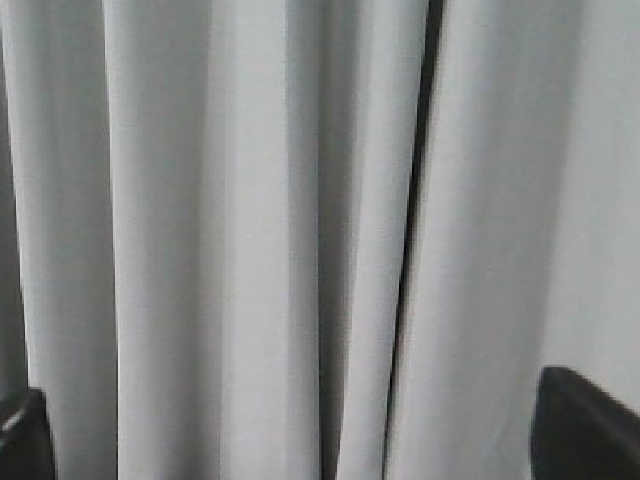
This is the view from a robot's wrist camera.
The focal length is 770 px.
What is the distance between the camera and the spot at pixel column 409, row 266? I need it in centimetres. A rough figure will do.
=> 64 cm.
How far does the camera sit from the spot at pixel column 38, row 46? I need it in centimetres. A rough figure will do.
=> 64 cm.
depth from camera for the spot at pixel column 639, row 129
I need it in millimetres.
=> 603 mm.
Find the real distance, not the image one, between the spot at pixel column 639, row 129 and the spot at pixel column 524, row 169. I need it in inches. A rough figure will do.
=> 3 in.
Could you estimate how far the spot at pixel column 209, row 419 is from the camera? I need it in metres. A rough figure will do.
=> 0.72 m.
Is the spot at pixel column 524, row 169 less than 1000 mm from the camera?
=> Yes.
